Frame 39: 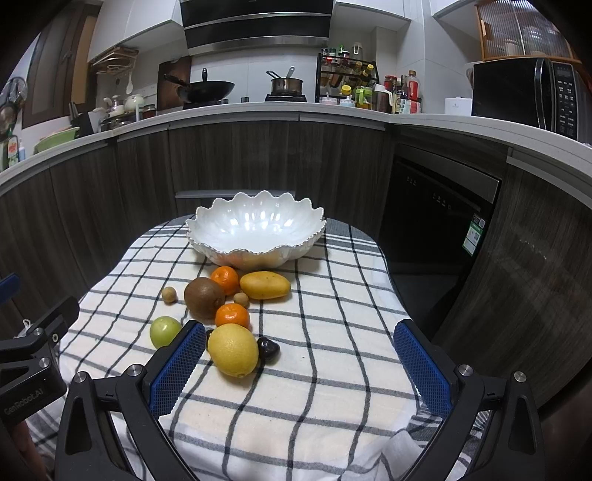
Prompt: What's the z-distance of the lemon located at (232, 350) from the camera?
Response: 21.0 cm

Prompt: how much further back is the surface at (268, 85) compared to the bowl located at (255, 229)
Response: 60.6 cm

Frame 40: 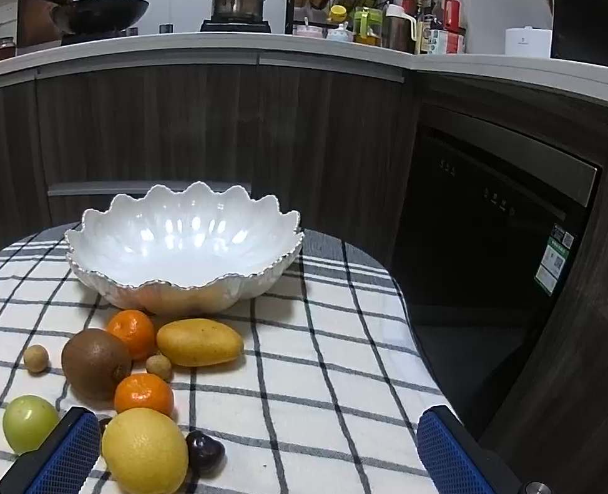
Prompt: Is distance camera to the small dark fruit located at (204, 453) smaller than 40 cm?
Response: yes

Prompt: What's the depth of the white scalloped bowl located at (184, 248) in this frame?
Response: 51.3 cm

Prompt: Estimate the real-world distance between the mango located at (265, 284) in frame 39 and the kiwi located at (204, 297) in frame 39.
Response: 9.3 cm

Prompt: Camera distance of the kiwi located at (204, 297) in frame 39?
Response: 28.0 cm

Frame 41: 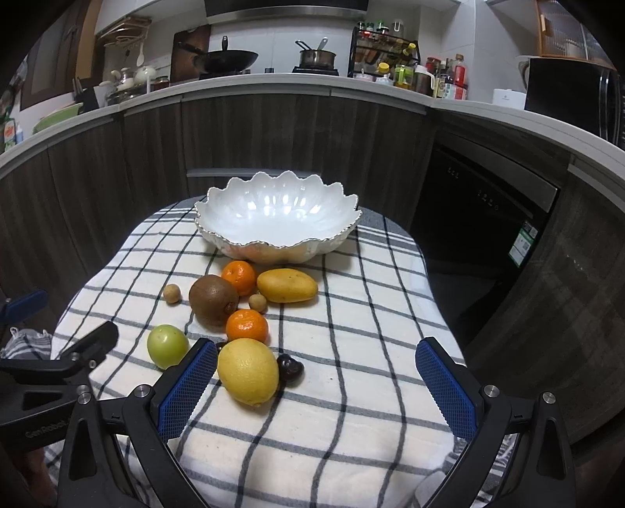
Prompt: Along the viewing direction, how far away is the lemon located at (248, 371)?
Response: 17.9 cm

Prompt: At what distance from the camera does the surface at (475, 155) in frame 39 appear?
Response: 35.0 cm

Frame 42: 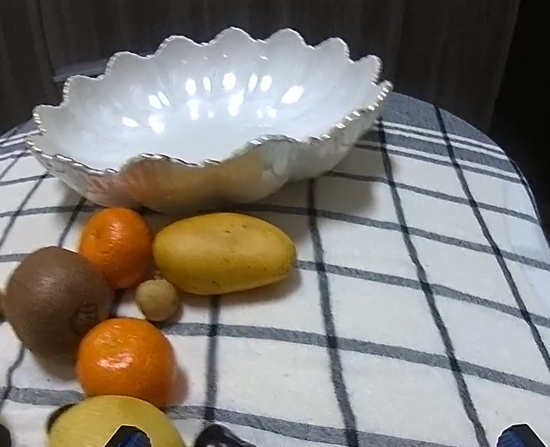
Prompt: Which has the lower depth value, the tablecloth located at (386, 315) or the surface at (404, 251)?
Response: the tablecloth located at (386, 315)

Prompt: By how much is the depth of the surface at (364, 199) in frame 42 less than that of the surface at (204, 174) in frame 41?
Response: 59.0 cm

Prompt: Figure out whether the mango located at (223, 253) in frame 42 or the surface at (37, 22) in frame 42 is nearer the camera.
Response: the mango located at (223, 253) in frame 42

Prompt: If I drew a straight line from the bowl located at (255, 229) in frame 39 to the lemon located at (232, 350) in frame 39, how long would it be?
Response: 35.5 cm

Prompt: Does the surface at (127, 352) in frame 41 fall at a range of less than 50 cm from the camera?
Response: yes

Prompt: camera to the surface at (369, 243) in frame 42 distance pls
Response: 25.7 cm

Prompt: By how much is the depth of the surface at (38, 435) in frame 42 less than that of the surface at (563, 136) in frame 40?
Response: 24.4 cm

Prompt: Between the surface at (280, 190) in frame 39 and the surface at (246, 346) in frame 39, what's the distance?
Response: 83.4 cm

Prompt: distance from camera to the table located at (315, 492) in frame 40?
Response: 22.3 cm

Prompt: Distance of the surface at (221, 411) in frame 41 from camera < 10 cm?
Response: no

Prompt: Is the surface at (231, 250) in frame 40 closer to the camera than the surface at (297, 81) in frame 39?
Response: yes

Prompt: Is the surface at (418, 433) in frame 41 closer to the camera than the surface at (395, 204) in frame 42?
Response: yes

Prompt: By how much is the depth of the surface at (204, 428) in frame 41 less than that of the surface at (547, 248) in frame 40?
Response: 27.0 cm

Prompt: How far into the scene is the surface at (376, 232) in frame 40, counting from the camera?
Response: 106.6 cm

